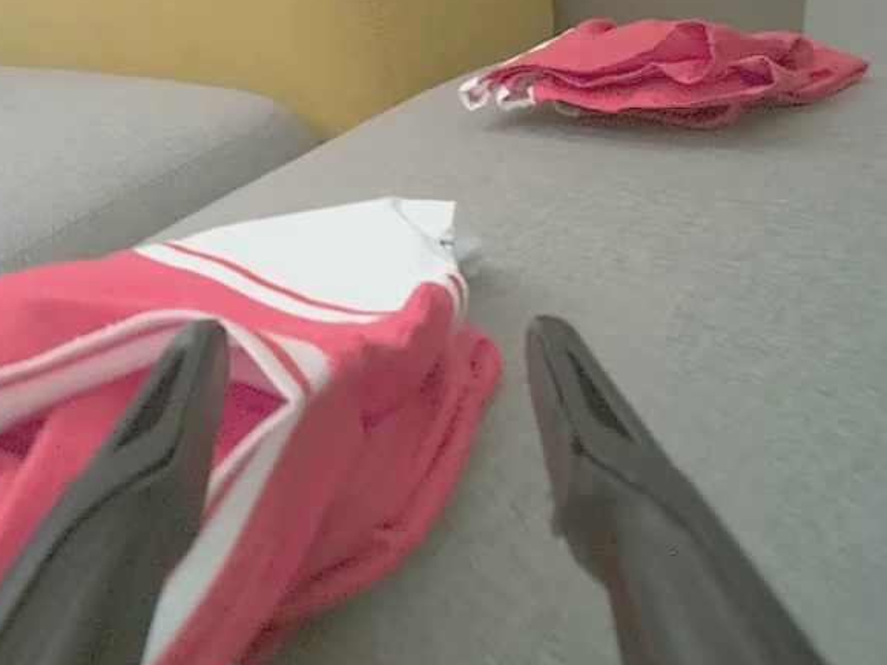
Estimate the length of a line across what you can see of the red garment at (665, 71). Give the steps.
Physical span: about 18.5 cm
Endpoints: (511, 58), (844, 87)
Apparent span = sqrt((844 - 511)^2 + (87 - 58)^2) = 334 px
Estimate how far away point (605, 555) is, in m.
0.077
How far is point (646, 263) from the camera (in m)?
0.298
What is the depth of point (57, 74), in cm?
94.8
